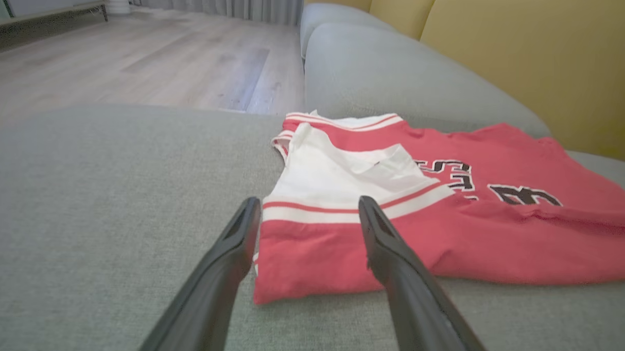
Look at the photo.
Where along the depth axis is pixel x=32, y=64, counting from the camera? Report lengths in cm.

Around 123.3 cm.

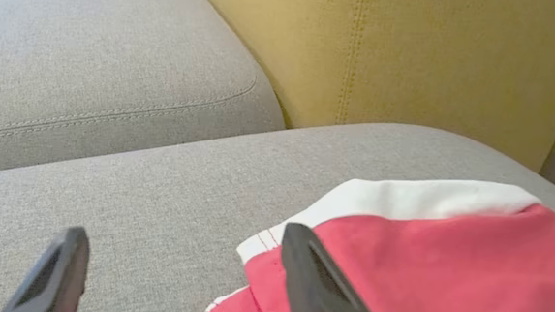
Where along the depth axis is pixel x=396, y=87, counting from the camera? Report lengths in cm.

Around 49.5 cm.

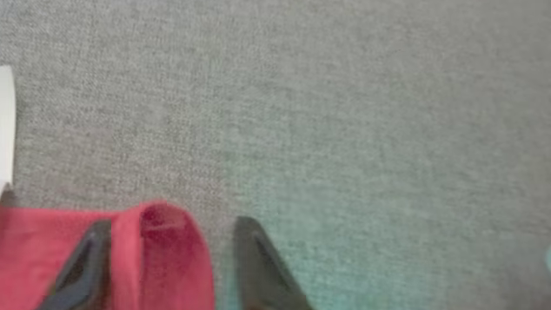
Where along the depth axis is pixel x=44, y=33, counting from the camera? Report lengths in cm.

Around 11.9 cm.

